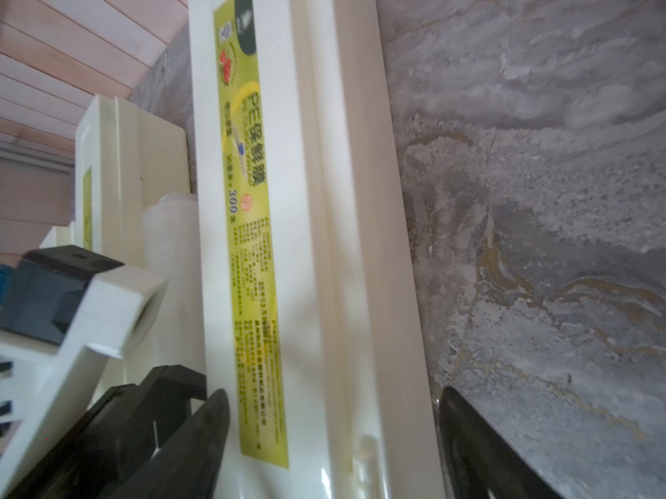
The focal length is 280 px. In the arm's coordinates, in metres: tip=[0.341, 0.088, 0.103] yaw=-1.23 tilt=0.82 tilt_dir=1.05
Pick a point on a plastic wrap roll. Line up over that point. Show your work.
Plastic wrap roll: pixel (173, 222)
Spot straight below the gripper: (367, 387)
Error right in the picture ≈ -0.192 m
Error up in the picture ≈ 0.085 m
Picture right, in the arm's axes = (cos(yaw), sin(yaw)) = (cos(-1.23), sin(-1.23)) = (0.334, -0.942)
Picture up, in the arm's axes = (-sin(yaw), cos(yaw)) = (0.942, 0.334)
Move = error right · picture right + error up · picture up = -0.192 · (0.334, -0.942) + 0.085 · (0.942, 0.334) = (0.016, 0.209) m
Goal = tip + move = (0.341, 0.088) + (0.016, 0.209) = (0.357, 0.297) m
Distance to move = √(0.016² + 0.209²) = 0.210 m
Lined up already (within 0.02 m)? 0.210 ≥ 0.02, so no
